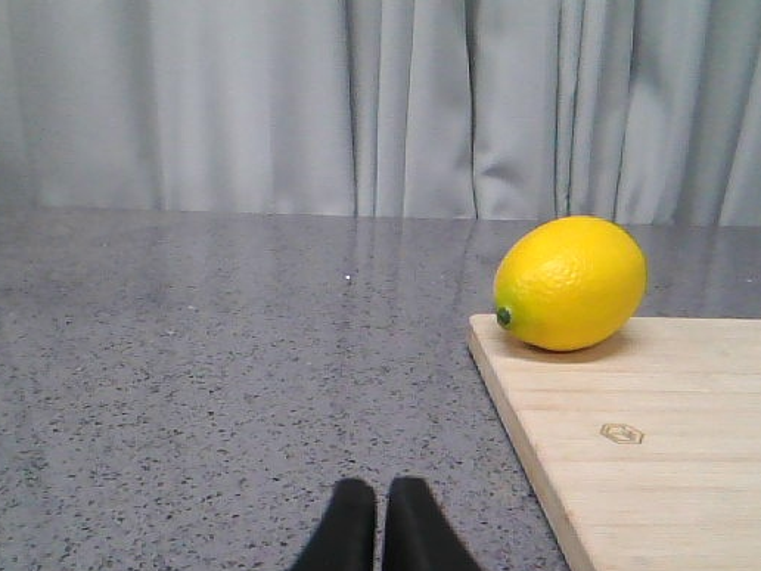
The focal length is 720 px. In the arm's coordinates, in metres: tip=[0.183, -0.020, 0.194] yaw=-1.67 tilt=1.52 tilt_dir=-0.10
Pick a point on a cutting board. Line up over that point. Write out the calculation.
Cutting board: pixel (707, 487)
Spot straight below the gripper: below the picture
Offset right in the picture ≈ 0.127 m
Offset up in the picture ≈ 0.127 m
Picture right, in the arm's axes = (cos(yaw), sin(yaw)) = (cos(-1.67), sin(-1.67)) = (-0.099, -0.995)
Picture up, in the arm's axes = (-sin(yaw), cos(yaw)) = (0.995, -0.099)
Move = offset right × picture right + offset up × picture up = 0.127 × (-0.099, -0.995) + 0.127 × (0.995, -0.099) = (0.114, -0.139) m
New position = tip + move = (0.183, -0.020) + (0.114, -0.139) = (0.297, -0.159) m
Distance to move = √(0.114² + (-0.139)²) = 0.180 m
Lined up before the move (within 0.02 m)? 0.180 ≥ 0.02, so no
